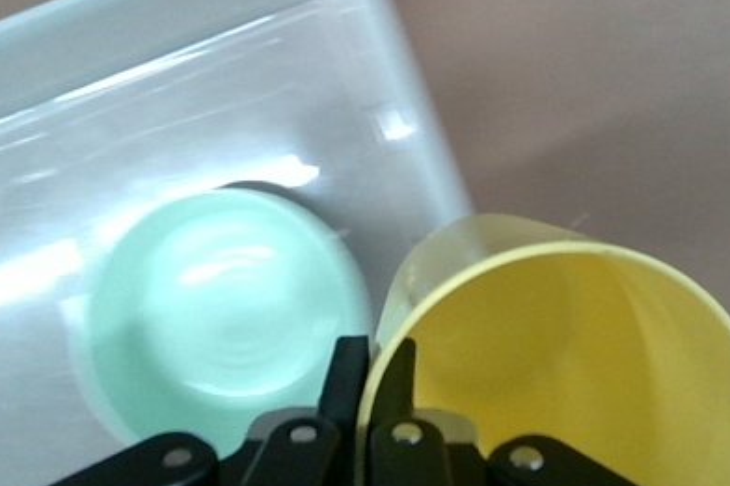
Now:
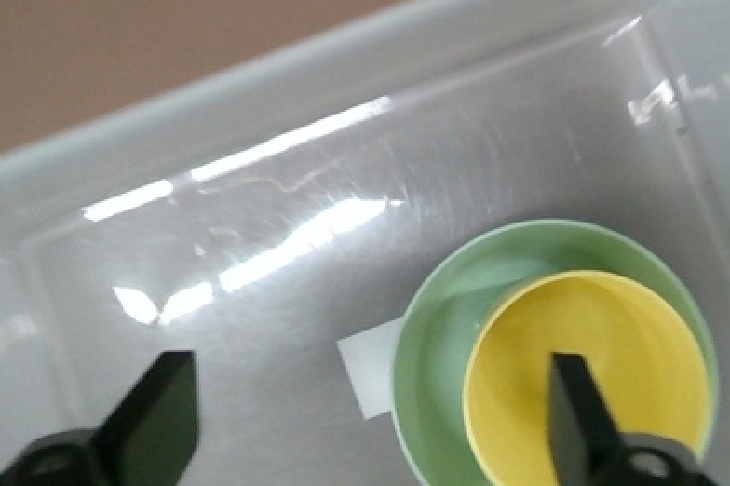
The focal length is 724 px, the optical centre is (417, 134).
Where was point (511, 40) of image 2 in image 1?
[214, 26]
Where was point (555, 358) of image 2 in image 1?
on the gripper
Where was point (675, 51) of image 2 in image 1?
[367, 34]
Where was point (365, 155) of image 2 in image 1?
[90, 131]
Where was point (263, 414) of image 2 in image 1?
[2, 365]
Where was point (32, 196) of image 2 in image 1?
out of view
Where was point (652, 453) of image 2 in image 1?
on the gripper
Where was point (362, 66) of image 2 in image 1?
[46, 55]
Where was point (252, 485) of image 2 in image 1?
out of view
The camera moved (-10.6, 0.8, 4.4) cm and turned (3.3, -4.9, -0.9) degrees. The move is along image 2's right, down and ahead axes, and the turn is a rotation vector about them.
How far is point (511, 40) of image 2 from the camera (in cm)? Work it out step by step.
Match in image 1: (214, 26)
Lens distortion: small
Without the rotation = (214, 26) rotated by (-3.3, 4.9, 0.9) degrees = (282, 67)
Shift in x = 282 - 511 = -229 px
Pixels from centre = 282 - 417 = -135 px
Depth = (focal length * move right - pixels from centre * move ahead) / shift = (724 * (-10.6) - (-135) * 4.4) / (-229) = (-7674.4 - (-594)) / (-229) = -7080.4 / (-229) = 30.9 cm
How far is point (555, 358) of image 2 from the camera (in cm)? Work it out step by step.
Match in image 1: it moves with the camera, so can't triangulate
Depth ≈ 15.0 cm
